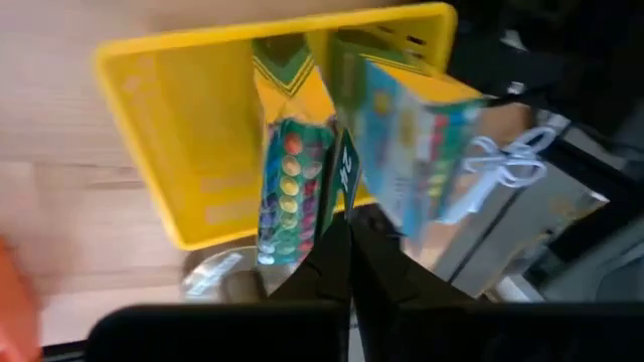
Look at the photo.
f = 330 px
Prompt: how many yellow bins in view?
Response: There is one yellow bin.

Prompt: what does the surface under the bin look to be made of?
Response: Wood, or a wood-look laminate

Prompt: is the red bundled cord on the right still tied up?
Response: The bundled cord on the right is white, not red.

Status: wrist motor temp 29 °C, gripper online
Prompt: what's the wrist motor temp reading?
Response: The wrist motor temp is 29 °C.

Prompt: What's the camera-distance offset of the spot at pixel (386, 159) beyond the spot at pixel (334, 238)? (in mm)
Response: By about 73 mm.

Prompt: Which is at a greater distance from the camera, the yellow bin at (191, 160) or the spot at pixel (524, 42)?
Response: Probably the yellow bin at (191, 160).

